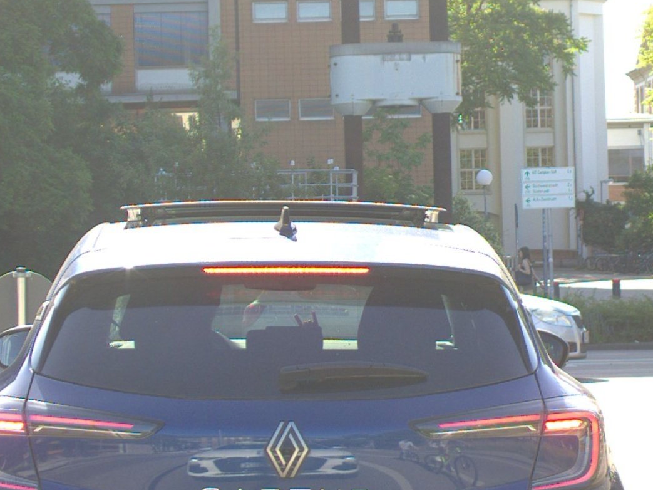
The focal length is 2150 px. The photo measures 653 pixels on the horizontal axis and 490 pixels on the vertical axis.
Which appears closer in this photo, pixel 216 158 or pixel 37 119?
pixel 216 158

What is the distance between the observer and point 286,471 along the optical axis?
481cm

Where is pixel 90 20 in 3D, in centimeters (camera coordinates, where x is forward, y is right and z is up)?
(5505, -604, 570)

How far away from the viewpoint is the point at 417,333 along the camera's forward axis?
16.2 feet

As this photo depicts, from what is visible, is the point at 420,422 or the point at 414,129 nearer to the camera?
the point at 420,422

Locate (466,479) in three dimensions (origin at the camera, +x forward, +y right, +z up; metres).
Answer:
(4.90, 0.32, -0.53)

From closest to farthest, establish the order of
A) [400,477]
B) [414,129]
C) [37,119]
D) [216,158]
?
1. [400,477]
2. [216,158]
3. [37,119]
4. [414,129]

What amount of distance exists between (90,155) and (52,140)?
107 cm

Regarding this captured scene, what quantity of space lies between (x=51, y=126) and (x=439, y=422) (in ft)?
159

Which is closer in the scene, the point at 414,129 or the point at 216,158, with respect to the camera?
the point at 216,158

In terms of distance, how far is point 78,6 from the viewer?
5485cm

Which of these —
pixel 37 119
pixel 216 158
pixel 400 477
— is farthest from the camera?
pixel 37 119

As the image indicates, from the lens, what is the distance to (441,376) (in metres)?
5.07

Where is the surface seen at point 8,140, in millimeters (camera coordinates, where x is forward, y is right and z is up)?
(52731, -7793, 2532)

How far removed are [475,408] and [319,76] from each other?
75.0 metres

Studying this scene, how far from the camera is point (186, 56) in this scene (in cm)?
7968

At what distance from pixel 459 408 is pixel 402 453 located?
183 millimetres

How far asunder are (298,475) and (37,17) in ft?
165

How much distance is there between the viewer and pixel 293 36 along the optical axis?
261ft

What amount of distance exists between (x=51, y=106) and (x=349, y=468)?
48668mm

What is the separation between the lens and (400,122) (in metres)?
67.3

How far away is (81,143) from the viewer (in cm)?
6143

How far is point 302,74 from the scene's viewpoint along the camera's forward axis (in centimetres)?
7958
